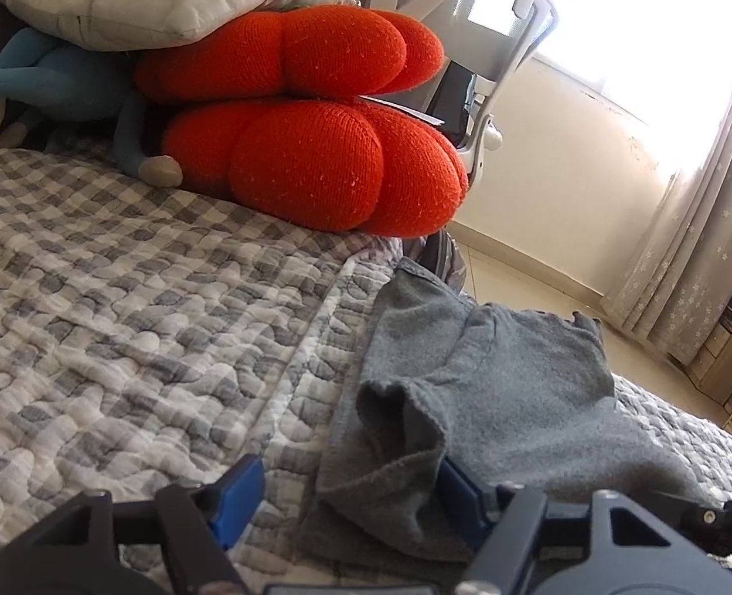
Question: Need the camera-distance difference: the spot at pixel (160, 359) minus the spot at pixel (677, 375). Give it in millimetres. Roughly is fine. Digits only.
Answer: -1737

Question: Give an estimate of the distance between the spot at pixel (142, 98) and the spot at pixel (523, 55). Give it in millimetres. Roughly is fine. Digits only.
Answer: 931

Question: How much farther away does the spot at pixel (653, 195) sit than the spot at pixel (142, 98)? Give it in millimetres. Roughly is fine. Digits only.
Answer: 1499

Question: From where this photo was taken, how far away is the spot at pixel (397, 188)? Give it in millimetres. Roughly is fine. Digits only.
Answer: 399

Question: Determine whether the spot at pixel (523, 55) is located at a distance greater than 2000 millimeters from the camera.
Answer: No.

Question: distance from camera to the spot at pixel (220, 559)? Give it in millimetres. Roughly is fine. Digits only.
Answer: 62

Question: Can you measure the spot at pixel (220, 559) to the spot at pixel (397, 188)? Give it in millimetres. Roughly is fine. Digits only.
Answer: 372

